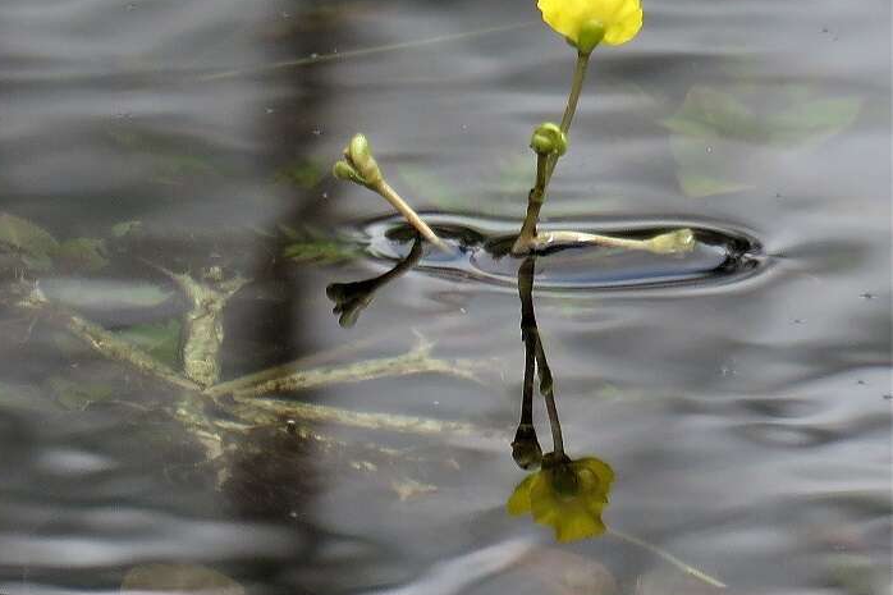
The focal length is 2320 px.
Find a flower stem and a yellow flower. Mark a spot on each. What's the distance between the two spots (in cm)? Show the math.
Flower stem: at (549, 165), depth ≈ 32.6 cm
Yellow flower: at (590, 5), depth ≈ 32.0 cm
Offset in the image plane ≈ 2.3 cm
Depth offset = 32.6 − 32.0 = 0.6 cm
Total distance = √(offset in the image plane² + depth offset²) = √(2.3² + 0.6²) = 2.4 cm
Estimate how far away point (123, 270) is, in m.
0.330
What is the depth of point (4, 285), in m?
0.327
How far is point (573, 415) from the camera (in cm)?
30.3
